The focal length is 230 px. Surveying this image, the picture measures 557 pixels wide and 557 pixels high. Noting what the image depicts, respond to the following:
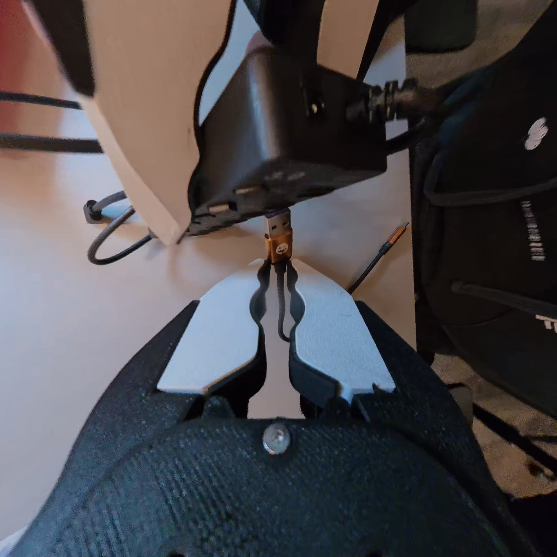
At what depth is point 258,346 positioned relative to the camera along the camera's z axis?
7.5 cm

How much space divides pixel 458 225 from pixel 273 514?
260mm

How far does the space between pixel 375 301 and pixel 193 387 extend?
227mm

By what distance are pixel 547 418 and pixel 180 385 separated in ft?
7.08

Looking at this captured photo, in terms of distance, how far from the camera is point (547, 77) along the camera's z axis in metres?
0.16

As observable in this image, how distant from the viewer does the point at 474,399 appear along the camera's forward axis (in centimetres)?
126.6

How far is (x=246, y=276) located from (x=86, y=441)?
0.241 feet

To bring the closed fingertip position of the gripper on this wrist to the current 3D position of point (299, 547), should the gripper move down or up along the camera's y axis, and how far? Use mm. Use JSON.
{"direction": "down", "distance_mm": 52}

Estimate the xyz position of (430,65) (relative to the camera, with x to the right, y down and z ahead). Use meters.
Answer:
(0.577, -0.808, 0.885)

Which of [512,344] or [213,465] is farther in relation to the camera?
[512,344]

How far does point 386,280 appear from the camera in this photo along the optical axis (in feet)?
0.82

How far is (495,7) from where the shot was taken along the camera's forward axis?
975 mm

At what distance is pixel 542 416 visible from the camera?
1332mm

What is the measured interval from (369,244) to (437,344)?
176 mm

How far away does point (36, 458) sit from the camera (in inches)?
8.50

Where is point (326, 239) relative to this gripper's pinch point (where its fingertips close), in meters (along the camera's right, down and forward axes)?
(0.048, -0.030, 0.087)

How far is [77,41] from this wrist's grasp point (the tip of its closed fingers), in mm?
114

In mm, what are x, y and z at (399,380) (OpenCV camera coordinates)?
(34, 29, 66)

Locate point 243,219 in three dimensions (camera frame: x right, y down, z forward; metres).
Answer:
(-0.019, -0.032, 0.125)

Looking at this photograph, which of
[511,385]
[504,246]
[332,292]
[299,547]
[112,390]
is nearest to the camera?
[299,547]

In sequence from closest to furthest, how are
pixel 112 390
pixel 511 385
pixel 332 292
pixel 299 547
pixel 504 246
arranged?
pixel 299 547
pixel 112 390
pixel 332 292
pixel 504 246
pixel 511 385

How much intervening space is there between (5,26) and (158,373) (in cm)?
27.9

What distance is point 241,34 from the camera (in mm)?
190

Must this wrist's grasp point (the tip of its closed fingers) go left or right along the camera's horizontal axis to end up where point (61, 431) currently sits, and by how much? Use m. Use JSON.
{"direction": "left", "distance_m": 0.201}

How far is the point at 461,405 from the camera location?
0.36m

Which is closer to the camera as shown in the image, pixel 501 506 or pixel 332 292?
pixel 501 506
